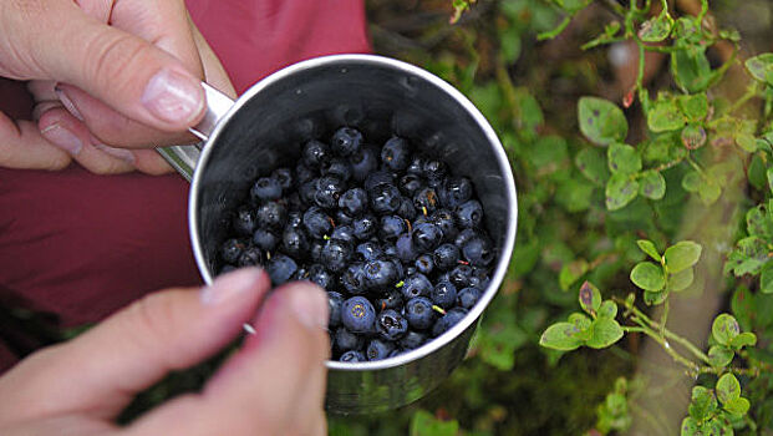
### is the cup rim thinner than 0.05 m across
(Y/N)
N.

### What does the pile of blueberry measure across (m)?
It's about 0.072 m across.

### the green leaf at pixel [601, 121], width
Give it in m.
It's about 0.015 m across.

